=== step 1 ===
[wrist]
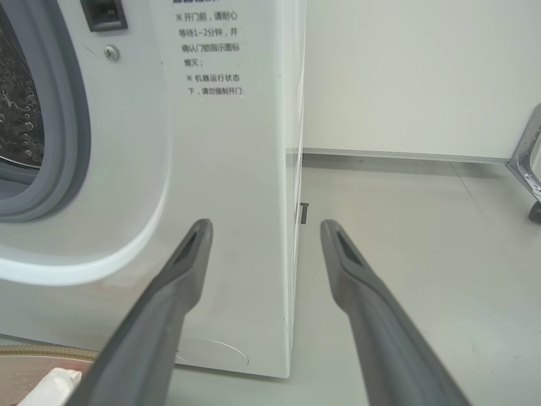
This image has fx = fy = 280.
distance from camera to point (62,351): 0.302 meters
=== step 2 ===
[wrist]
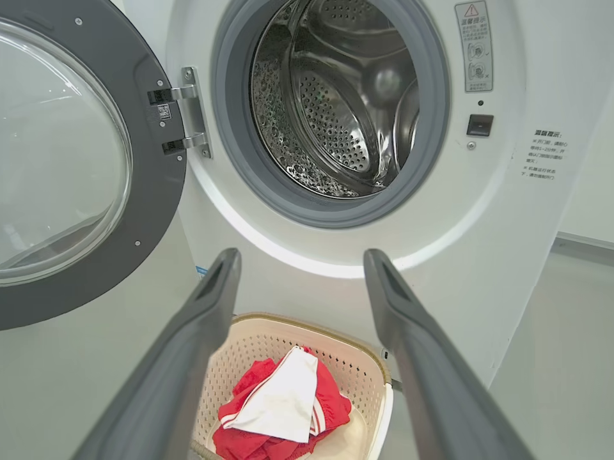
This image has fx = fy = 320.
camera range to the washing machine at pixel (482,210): 0.338 meters
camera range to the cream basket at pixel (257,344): 0.537 meters
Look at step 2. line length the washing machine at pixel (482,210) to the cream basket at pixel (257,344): 0.399 meters
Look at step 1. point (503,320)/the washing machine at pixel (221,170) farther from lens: point (503,320)
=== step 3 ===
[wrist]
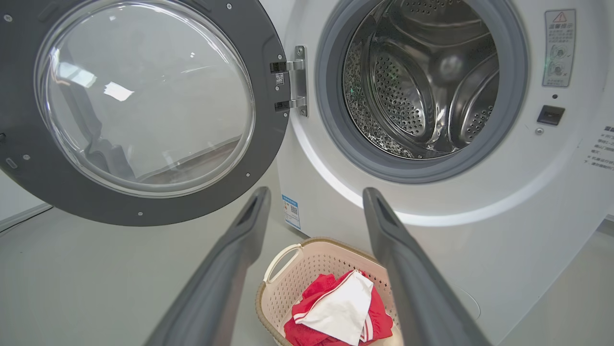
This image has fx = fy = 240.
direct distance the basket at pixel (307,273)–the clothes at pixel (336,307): 0.126 meters
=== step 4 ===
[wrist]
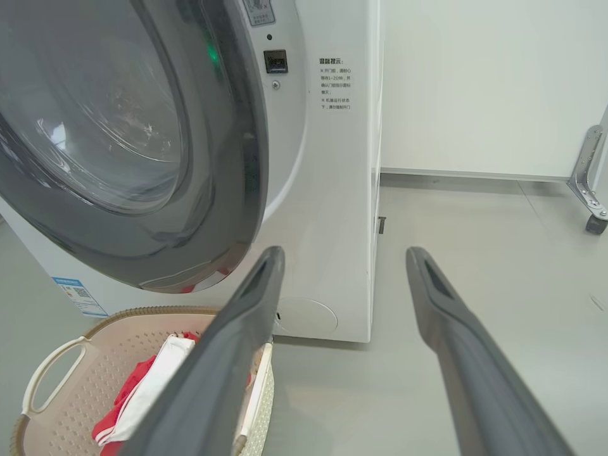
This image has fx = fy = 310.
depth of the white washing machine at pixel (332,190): 0.345 meters
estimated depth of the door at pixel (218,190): 0.268 meters
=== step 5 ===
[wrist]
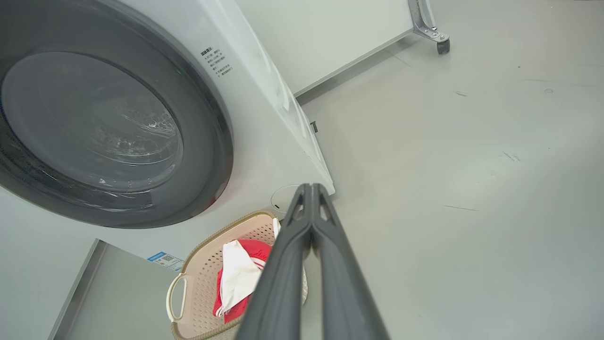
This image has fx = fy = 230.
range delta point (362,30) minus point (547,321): 0.556 meters
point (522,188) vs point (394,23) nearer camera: point (522,188)
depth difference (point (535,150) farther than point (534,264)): 0.112 meters
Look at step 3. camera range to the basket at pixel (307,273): 0.530 meters
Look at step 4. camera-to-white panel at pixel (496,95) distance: 0.731 meters
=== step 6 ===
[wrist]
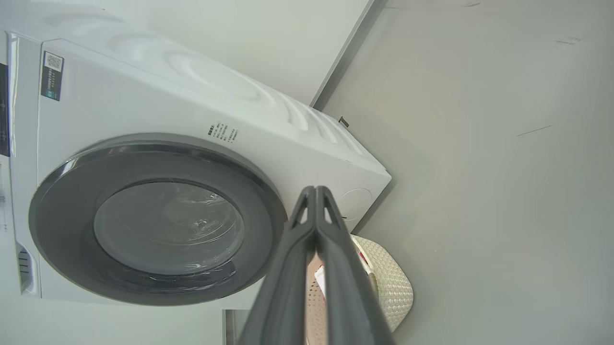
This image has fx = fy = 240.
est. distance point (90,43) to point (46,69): 0.073 meters
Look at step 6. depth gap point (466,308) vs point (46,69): 0.141 meters
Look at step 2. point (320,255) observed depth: 0.495 meters
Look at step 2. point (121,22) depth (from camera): 0.348 meters
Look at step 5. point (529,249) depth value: 0.363 meters
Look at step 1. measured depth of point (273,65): 0.126 meters
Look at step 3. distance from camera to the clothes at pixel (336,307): 0.416 meters
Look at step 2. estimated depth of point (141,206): 0.432 meters
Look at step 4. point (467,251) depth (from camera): 0.712 meters
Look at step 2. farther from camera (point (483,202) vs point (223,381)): point (223,381)
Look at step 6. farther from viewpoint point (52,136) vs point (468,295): point (468,295)
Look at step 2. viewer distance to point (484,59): 0.286 meters
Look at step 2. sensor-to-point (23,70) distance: 0.281 meters
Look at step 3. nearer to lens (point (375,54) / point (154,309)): point (154,309)
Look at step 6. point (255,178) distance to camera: 0.357 meters
